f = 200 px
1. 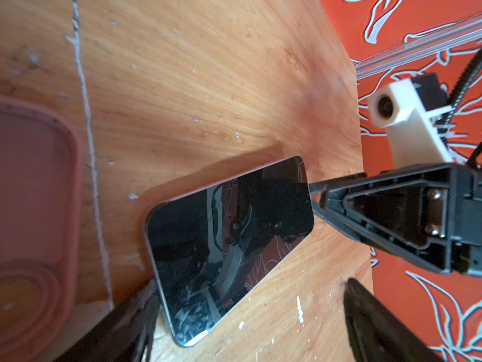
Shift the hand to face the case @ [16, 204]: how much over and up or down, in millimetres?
left: 75 millimeters and up: 50 millimeters
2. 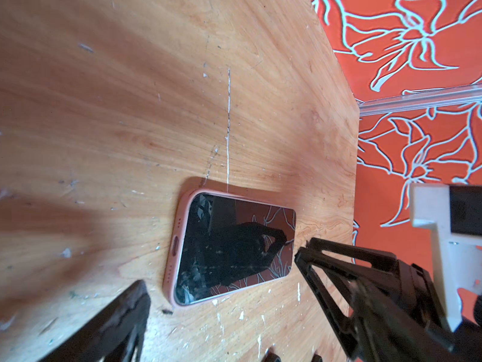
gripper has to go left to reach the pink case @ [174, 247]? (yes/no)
yes
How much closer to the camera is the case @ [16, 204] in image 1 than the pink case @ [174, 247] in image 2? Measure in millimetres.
67 millimeters
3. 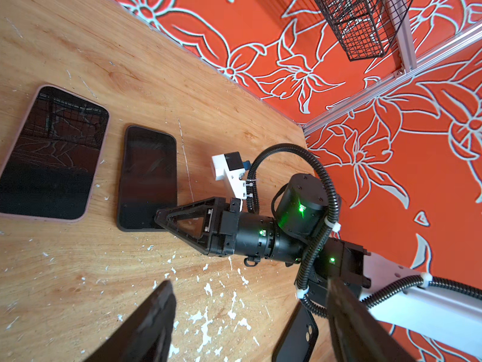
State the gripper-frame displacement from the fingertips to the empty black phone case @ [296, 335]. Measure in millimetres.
right: 101 millimeters, down: 368 millimeters and forward: 167 millimeters
